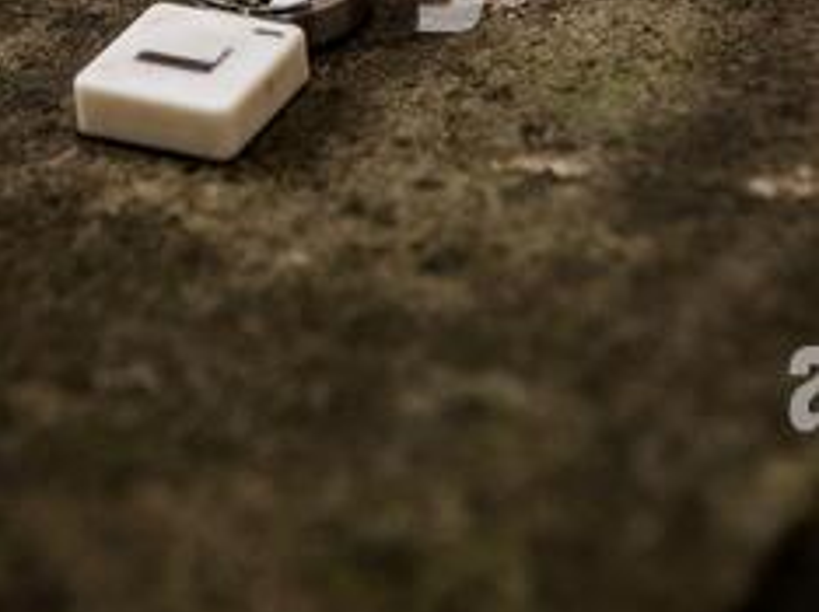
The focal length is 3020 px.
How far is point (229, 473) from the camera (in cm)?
26.8
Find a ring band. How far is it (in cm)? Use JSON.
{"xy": [309, 8], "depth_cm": 32.2}
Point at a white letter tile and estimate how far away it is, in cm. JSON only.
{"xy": [190, 82], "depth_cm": 30.6}
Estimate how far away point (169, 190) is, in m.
0.30
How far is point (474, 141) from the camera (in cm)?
30.5
